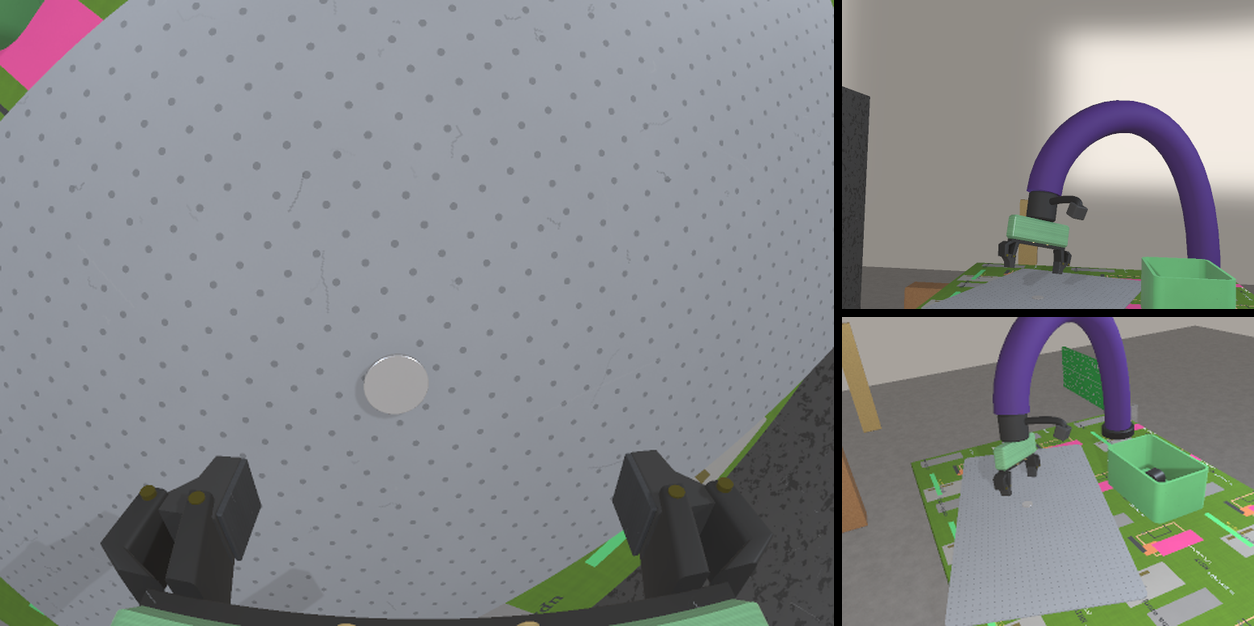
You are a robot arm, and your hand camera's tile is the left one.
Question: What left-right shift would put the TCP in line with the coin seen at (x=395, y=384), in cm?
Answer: For the coin seen at (x=395, y=384): 1.4 cm to the left.

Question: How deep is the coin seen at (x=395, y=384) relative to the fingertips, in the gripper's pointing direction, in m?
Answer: 0.046 m more.

